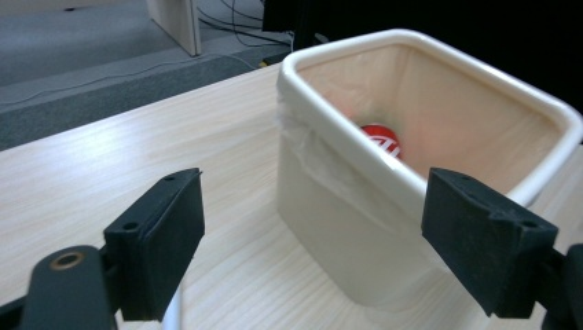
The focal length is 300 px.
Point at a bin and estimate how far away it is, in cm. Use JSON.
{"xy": [479, 125], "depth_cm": 24.9}
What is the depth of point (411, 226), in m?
0.152
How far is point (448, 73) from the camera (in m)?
0.251
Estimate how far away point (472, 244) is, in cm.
7.4
